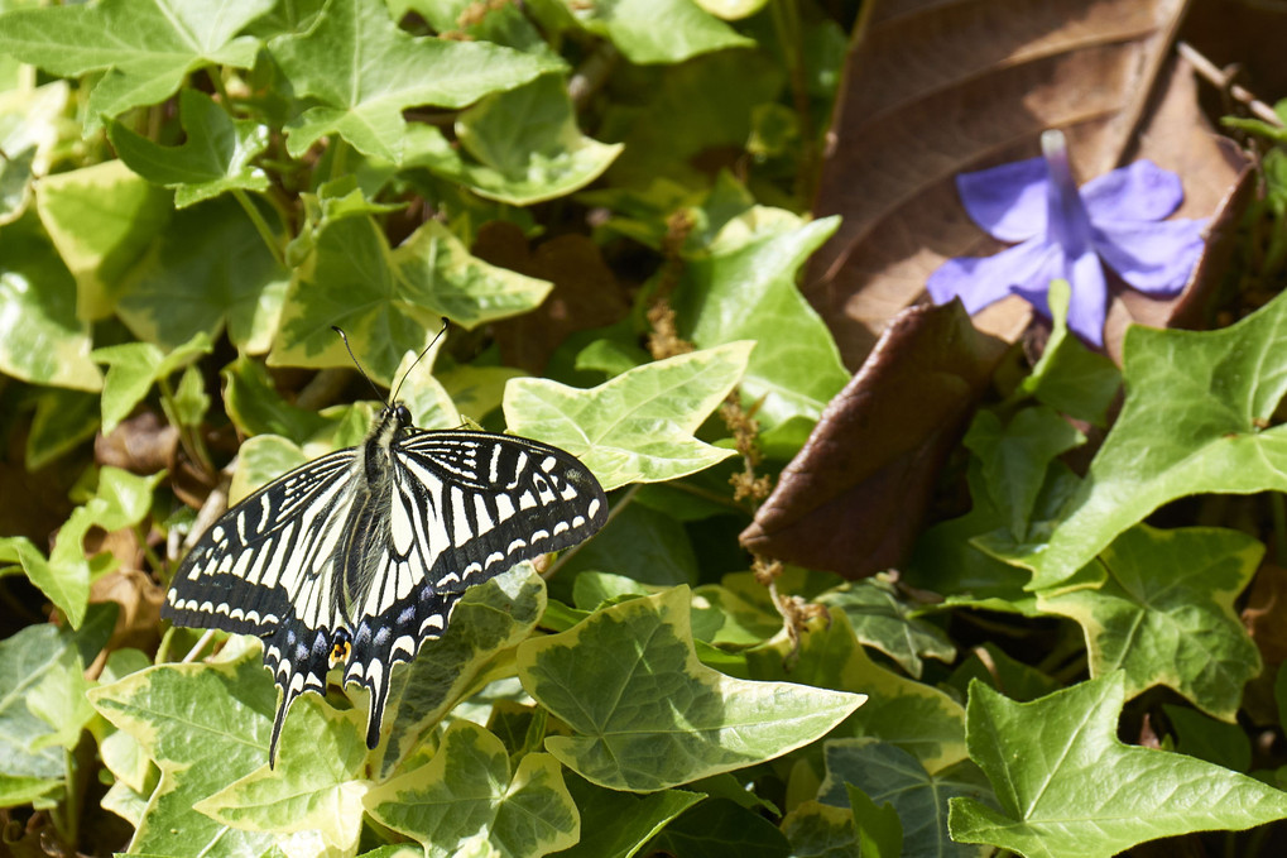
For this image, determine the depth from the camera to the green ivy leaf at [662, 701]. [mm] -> 248
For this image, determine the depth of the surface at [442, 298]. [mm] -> 299
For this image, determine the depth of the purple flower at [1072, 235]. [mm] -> 313
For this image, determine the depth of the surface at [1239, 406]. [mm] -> 279
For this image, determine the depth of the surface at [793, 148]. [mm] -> 356
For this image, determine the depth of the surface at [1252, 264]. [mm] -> 319
